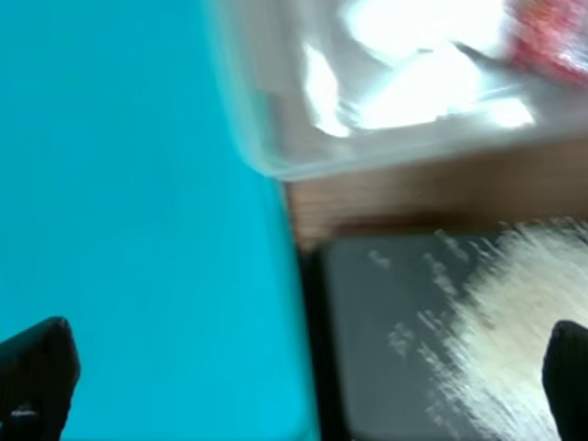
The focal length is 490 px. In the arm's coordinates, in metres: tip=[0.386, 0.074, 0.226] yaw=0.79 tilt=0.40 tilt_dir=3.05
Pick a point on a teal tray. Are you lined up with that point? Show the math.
Teal tray: pixel (115, 226)
Spot straight below the gripper: (402, 177)
Offset right in the picture ≈ -0.219 m
Offset up in the picture ≈ -0.048 m
Picture right, in the arm's axes = (cos(yaw), sin(yaw)) = (cos(0.79), sin(0.79)) = (0.704, 0.710)
Picture up, in the arm's axes = (-sin(yaw), cos(yaw)) = (-0.710, 0.704)
Move = offset right × picture right + offset up × picture up = -0.219 × (0.704, 0.710) + (-0.048) × (-0.710, 0.704) = (-0.120, -0.189) m
Goal = tip + move = (0.386, 0.074) + (-0.120, -0.189) = (0.266, -0.115) m
Length of the move = √((-0.120)² + (-0.189)²) = 0.224 m
Lined up (within 0.02 m)? 0.224 ≥ 0.02, so no
